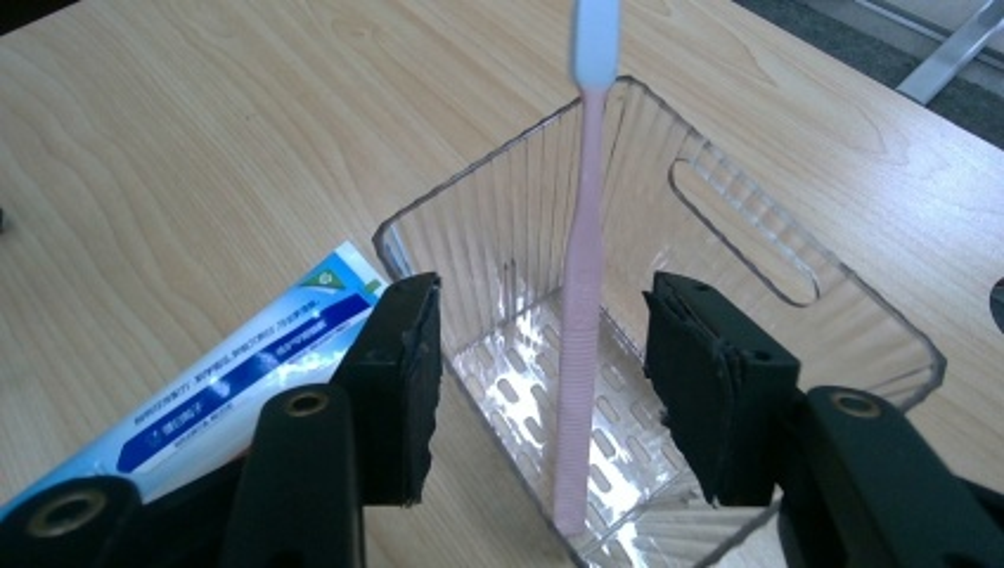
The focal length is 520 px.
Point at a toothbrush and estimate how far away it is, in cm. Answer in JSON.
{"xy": [576, 384], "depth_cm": 16.2}
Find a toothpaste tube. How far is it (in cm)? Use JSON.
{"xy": [185, 431], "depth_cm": 19.5}
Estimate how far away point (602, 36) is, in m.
0.142
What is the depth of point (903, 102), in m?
0.294
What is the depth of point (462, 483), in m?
0.209
